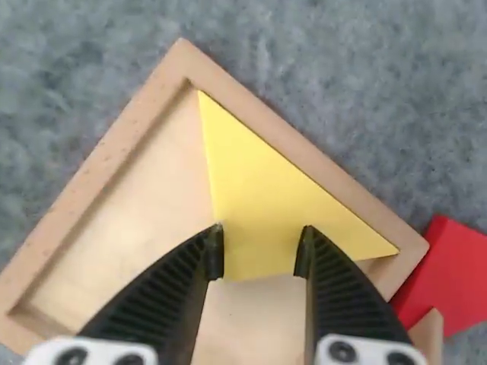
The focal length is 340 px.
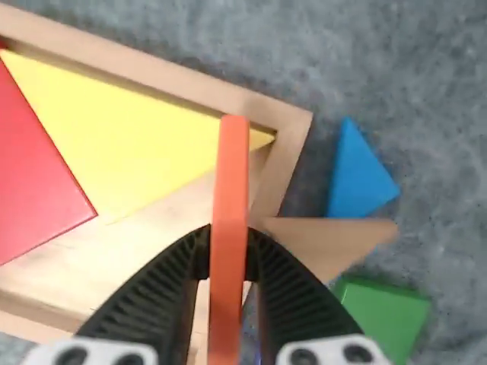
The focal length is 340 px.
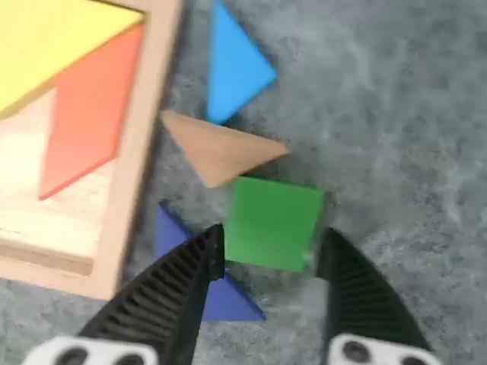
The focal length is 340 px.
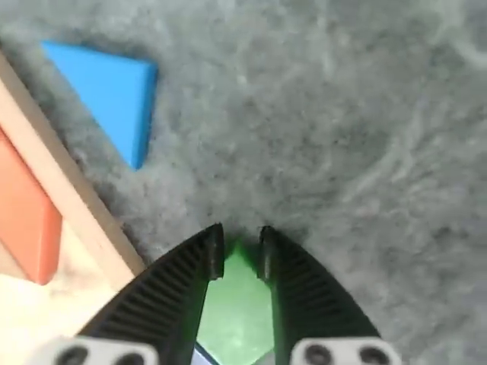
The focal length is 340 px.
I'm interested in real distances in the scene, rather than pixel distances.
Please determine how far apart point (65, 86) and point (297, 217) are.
About 91 millimetres
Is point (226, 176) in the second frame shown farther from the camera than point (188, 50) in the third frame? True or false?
False
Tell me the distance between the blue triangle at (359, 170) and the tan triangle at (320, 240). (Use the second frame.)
About 29 millimetres
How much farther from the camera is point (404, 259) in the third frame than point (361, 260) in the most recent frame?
34 millimetres
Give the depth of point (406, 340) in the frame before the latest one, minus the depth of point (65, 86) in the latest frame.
-41 millimetres
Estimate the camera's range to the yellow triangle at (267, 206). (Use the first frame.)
About 126 millimetres
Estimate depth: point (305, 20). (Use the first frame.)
About 126 millimetres
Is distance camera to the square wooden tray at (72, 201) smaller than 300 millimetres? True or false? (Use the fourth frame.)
True
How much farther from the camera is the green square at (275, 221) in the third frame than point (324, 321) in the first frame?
57 millimetres
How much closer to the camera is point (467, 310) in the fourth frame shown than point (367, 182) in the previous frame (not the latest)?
29 millimetres
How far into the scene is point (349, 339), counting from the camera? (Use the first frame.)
About 75 millimetres
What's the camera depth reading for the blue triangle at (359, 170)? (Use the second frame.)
About 125 millimetres
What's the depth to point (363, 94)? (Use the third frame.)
About 137 millimetres
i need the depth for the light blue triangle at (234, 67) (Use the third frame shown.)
About 128 millimetres
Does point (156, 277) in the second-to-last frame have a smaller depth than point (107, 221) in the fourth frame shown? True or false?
True
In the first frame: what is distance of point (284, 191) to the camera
About 126 millimetres
